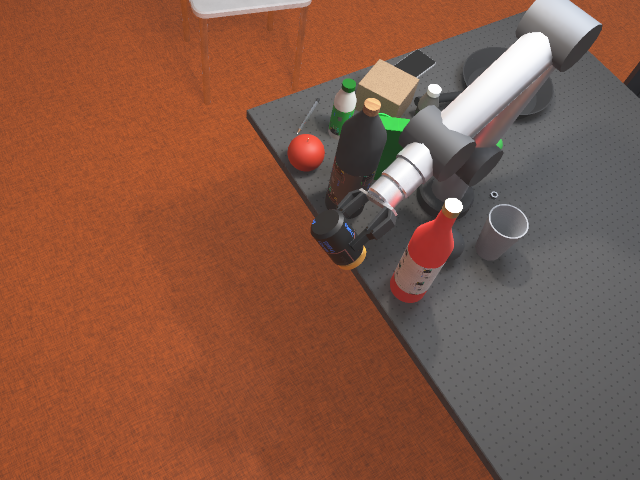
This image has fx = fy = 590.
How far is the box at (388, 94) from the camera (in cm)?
145.2
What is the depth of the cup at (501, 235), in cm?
125.0
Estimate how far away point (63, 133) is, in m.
2.289
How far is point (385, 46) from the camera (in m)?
2.769
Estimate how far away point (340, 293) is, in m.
2.088
